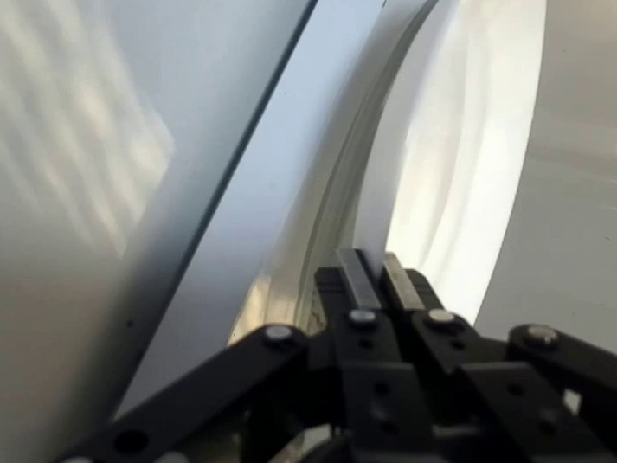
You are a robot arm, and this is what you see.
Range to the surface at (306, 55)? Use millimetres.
234 mm.
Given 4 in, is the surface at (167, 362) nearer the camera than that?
Nope.
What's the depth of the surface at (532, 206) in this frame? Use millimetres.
465 mm.
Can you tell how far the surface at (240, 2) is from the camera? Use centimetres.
22 cm.
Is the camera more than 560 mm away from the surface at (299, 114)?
Nope.
